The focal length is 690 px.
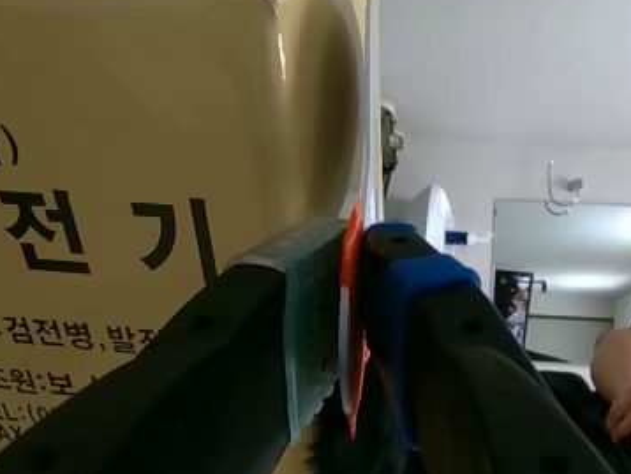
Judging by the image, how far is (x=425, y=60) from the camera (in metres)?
1.90

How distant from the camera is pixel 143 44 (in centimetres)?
12.3

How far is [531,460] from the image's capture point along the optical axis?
0.212 ft

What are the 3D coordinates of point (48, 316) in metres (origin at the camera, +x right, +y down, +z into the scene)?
(-0.058, 0.018, 0.163)

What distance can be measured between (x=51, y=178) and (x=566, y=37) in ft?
5.70

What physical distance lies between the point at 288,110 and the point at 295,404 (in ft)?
0.17

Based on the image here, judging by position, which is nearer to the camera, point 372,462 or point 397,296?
point 397,296

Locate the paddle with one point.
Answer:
(365, 106)

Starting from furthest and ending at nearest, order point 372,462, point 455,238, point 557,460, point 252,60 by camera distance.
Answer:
point 455,238, point 372,462, point 252,60, point 557,460

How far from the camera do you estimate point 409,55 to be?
187.7 centimetres

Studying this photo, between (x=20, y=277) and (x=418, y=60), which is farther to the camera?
(x=418, y=60)

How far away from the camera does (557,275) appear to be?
2922 millimetres

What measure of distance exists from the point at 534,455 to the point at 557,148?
2.47m

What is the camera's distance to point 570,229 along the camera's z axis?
98.45 inches

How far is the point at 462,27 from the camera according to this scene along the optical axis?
66.92 inches

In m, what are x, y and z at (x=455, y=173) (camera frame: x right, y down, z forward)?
(0.515, -0.233, 2.489)

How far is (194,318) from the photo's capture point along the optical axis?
3.57 inches

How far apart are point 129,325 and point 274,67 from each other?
70mm
